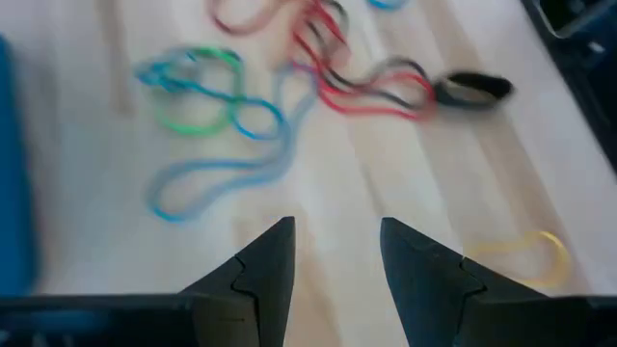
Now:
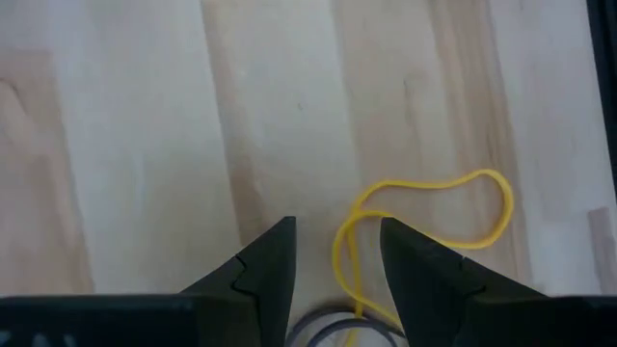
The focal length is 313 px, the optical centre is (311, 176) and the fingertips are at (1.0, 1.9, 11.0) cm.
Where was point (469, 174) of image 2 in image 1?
[529, 236]
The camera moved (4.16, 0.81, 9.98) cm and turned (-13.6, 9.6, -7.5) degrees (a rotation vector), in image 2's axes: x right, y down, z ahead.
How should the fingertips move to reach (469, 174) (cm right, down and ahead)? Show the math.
Same point in image 1: (529, 236)
Lens distortion: small, but the shift is too small to rely on once the turn is undone
Depth by eye ≈ 13.2 cm
Right of the camera = (x − centre x) × depth ÷ focal length = (469 − 311) × 13.2 ÷ 313 = 6.7 cm
Down from the camera = (y − centre y) × depth ÷ focal length = (174 − 176) × 13.2 ÷ 313 = -0.1 cm
Offset = (right, down, depth) − fingertips = (6.7, -0.1, 13.2) − (1.0, 1.9, 11.0) = (5.7, -2.0, 2.2) cm
Between the fingers? no
